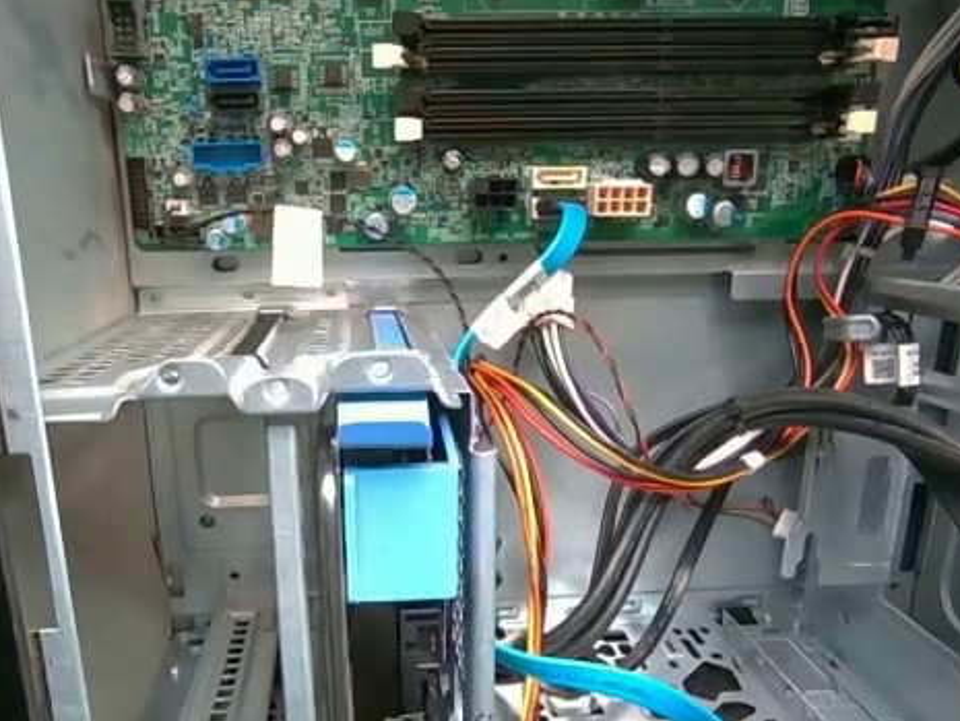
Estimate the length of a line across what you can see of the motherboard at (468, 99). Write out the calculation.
Actual span: about 24.0 cm
Edge pixels: (114, 99), (876, 99)
Span in the image = 876 - 114 = 762 px
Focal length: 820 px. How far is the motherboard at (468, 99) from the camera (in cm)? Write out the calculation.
Distance = focal length * actual span / span in the image = 820 * 24.0 / 762 = 25.8 cm
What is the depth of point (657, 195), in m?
0.273
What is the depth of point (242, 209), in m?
0.269
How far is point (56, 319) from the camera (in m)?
0.209
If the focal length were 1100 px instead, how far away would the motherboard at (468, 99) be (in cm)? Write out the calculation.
Distance = focal length * actual span / span in the image = 1100 * 24.0 / 762 = 34.6 cm
